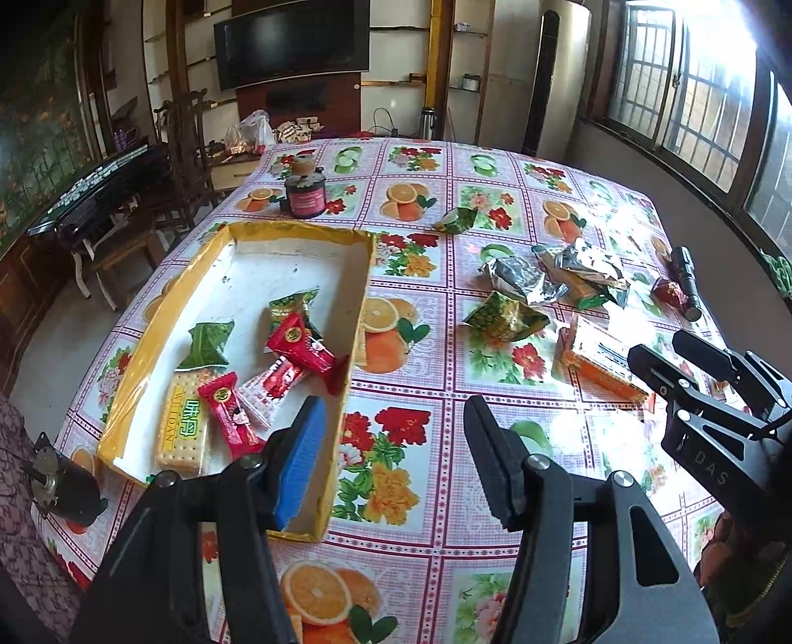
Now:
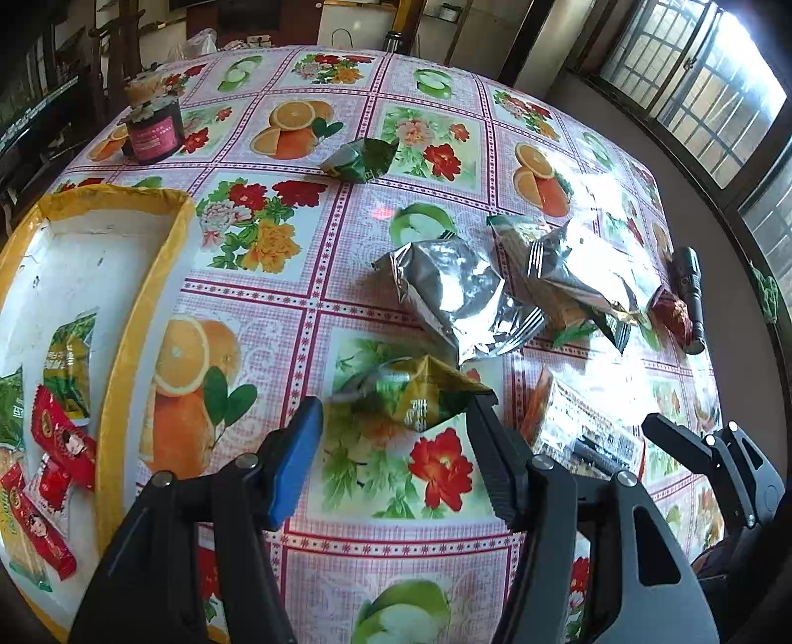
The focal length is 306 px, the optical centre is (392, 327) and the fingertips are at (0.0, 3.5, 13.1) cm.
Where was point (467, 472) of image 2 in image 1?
[542, 364]
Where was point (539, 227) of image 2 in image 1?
[561, 248]
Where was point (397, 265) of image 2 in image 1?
[490, 268]
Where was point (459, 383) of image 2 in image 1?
[530, 311]
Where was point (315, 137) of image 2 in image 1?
[421, 207]
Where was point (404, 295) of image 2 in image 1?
[496, 282]
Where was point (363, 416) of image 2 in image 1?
[485, 335]
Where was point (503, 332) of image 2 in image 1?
[548, 296]
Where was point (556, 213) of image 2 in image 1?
[572, 240]
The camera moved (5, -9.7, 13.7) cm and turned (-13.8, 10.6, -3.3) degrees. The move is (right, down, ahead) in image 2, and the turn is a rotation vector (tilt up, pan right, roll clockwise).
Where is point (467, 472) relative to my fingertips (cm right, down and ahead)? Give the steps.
Match in image 1: (542, 364)
Lens distortion: large, but it has little effect on this depth
With the camera's turn undone = (542, 364) rotated by (13.8, -10.6, 3.3) degrees = (476, 296)
Parallax in y = 296 − 472 = -176 px
Pixels from centre = 296 − 327 = -31 px
Depth = (focal length × move down − pixels from centre × move ahead) ÷ parallax = (306 × (-9.7) − (-31) × 13.7) ÷ (-176) = (-2968.2 − (-424.7)) ÷ (-176) = -2543.5 ÷ (-176) = 14.5 cm
Right of the camera ≈ 3.9 cm
Down from the camera ≈ 7.7 cm
Offset = (right, down, depth) − fingertips = (3.9, 7.7, 14.5) − (0.0, 3.5, 13.1) = (3.9, 4.2, 1.4) cm
Would closing now pinch that exact spot? no
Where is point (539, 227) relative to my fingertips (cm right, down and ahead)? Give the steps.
Match in image 1: (561, 248)
Lens distortion: large, but it has little effect on this depth
With the camera's turn undone = (561, 248) rotated by (13.8, -10.6, 3.3) degrees = (511, 182)
Parallax in y = 182 − 227 = -45 px
Pixels from centre = 182 − 327 = -145 px
Depth = (focal length × move down − pixels from centre × move ahead) ÷ parallax = (306 × (-9.7) − (-145) × 13.7) ÷ (-45) = (-2968.2 − (-1986.5)) ÷ (-45) = -981.7 ÷ (-45) = 21.8 cm
Right of the camera ≈ 11.9 cm
Down from the camera ≈ -8.1 cm
Offset = (right, down, depth) − fingertips = (11.9, -8.1, 21.8) − (0.0, 3.5, 13.1) = (11.9, -11.6, 8.7) cm
Would closing now pinch that exact spot? no
